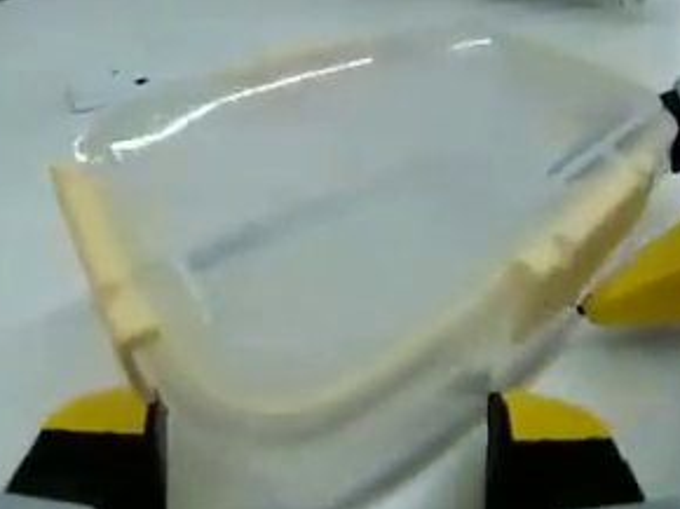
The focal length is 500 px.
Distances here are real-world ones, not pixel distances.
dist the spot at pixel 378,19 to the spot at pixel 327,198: 0.309 meters
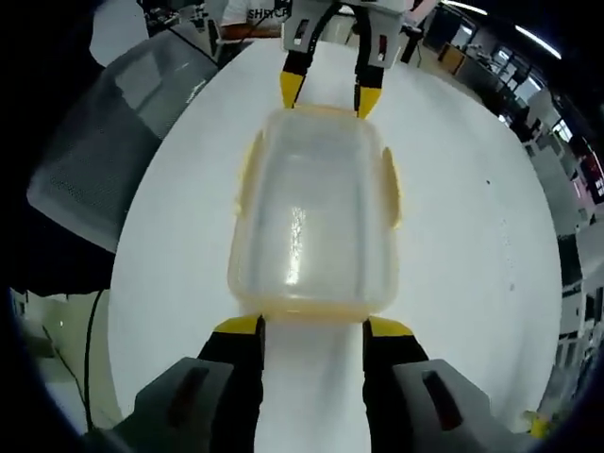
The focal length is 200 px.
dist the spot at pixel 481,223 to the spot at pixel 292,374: 0.338 meters
